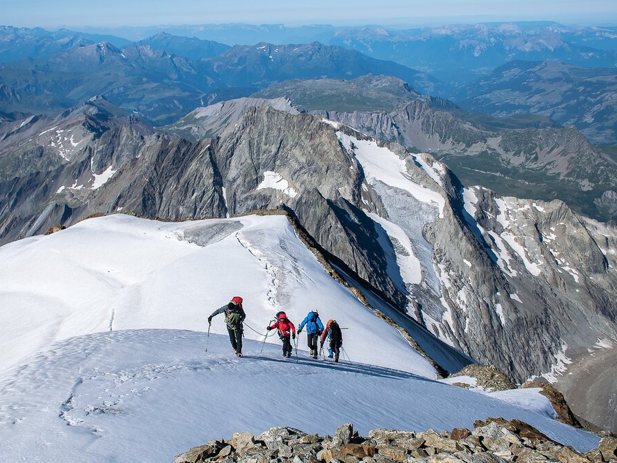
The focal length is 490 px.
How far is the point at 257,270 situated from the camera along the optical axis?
38.8 m

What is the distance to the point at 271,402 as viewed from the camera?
1627 cm

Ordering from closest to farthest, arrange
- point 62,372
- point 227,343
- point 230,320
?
point 62,372 < point 230,320 < point 227,343

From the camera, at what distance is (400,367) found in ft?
96.2

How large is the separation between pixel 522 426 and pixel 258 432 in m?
7.36

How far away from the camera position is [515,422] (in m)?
14.2

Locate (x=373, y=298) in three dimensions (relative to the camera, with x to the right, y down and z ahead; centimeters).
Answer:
(647, 663, 4917)

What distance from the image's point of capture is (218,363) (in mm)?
19223

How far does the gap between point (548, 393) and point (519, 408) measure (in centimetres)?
411

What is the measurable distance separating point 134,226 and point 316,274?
854 inches

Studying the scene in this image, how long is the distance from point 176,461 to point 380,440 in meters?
4.88

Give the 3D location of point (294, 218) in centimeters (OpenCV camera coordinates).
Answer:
(-160, -142, 5542)

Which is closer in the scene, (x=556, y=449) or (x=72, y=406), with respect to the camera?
(x=556, y=449)

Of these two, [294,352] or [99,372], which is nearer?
[99,372]

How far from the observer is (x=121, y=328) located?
28971 millimetres

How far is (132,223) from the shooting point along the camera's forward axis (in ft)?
170

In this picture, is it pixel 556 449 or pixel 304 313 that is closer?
pixel 556 449

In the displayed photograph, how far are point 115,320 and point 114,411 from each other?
57.4 ft

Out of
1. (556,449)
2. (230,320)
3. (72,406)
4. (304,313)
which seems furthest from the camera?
(304,313)

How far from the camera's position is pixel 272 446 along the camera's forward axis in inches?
452

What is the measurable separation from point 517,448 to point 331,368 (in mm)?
11573

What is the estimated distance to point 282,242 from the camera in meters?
45.0

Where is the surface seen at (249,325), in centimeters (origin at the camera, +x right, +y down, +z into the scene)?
(-374, 593, 3102)
